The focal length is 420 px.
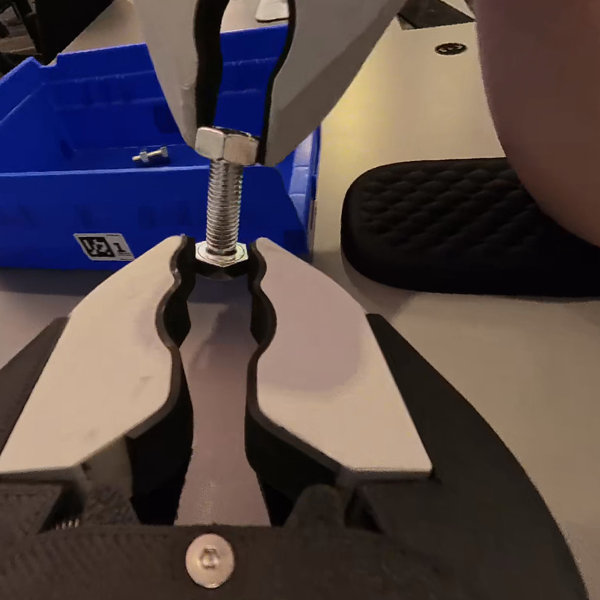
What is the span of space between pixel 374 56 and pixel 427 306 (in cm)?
39.7

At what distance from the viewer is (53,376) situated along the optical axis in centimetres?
7.3

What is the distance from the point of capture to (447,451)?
0.242 ft

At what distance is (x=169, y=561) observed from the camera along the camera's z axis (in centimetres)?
5.0

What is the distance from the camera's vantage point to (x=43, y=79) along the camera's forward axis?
0.372m

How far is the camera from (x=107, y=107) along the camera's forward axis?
15.39 inches

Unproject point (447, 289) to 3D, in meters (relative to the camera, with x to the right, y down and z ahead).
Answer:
(0.089, -0.010, 0.288)

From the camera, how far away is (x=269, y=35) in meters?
0.345

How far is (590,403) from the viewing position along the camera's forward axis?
244 millimetres

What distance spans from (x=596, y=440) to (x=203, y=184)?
0.759 feet

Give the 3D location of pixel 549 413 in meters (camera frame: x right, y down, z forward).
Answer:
(0.119, 0.054, 0.241)

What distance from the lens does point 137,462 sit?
0.218 feet

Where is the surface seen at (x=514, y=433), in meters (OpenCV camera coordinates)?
(0.100, 0.063, 0.235)

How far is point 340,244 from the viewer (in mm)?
322
